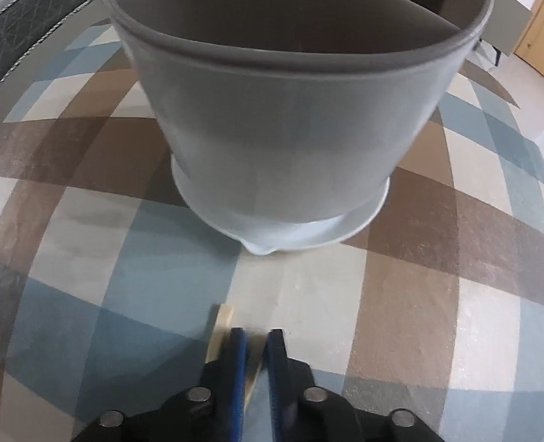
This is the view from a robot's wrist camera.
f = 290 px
depth from camera for the white divided utensil holder at (x=283, y=127)
I need it in cm.

6.3

please estimate depth for the checked tabletop at (x=413, y=313)
I need it in cm.

13.1

Please compare pixel (x=280, y=106) and pixel (x=237, y=275) and say which is nearer to the camera.

pixel (x=280, y=106)

Give the depth of pixel (x=377, y=304) relative to the camera. I need it in cm.

13.2

